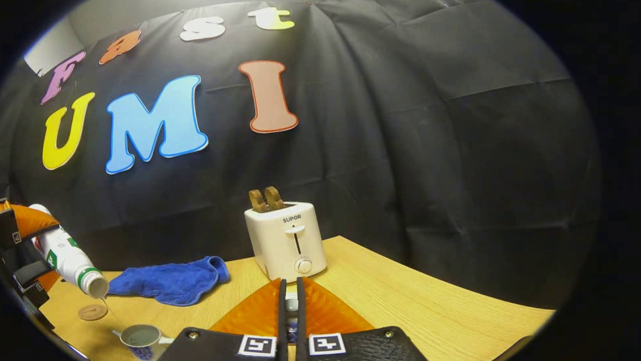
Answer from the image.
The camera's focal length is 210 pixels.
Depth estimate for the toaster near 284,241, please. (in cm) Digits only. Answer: 36.6
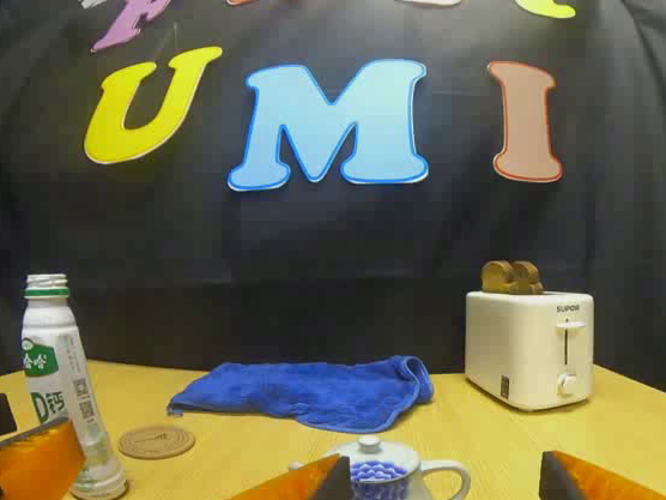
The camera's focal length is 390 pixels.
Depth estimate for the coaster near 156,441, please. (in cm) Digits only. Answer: 35.6
